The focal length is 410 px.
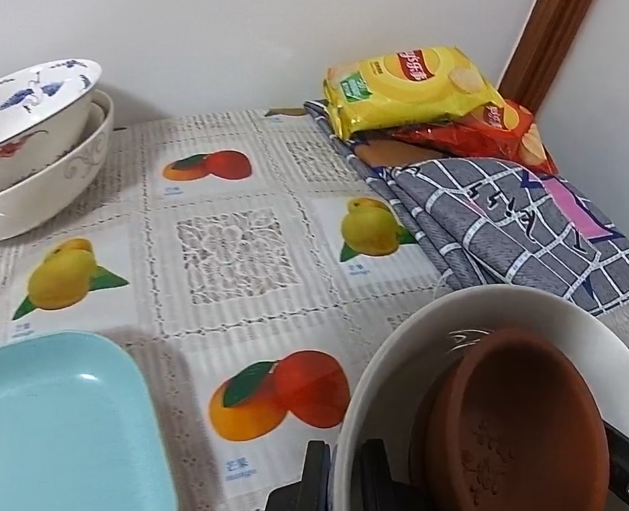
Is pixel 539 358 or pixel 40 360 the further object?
pixel 40 360

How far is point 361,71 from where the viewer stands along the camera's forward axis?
0.418 m

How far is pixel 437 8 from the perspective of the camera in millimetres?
471

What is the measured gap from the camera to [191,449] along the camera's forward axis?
196 millimetres

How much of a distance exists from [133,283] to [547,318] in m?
0.250

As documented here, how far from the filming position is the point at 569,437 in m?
0.106

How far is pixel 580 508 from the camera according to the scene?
8.8 centimetres

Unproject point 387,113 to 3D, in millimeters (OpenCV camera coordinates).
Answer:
(71, -150, 400)

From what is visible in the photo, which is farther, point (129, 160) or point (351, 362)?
point (129, 160)

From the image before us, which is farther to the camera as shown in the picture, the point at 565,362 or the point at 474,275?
the point at 474,275

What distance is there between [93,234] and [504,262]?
1.017ft

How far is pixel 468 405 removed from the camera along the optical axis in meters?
0.114

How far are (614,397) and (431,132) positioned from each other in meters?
0.380

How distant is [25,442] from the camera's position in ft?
0.545

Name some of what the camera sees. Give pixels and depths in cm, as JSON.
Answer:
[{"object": "white bowl", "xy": [602, 344], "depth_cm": 11.4}]

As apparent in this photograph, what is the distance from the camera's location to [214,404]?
0.706 feet

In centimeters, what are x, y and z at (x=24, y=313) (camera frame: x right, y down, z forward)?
(-20.2, 2.7, 23.0)

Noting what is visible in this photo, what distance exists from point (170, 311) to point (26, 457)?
0.433 ft
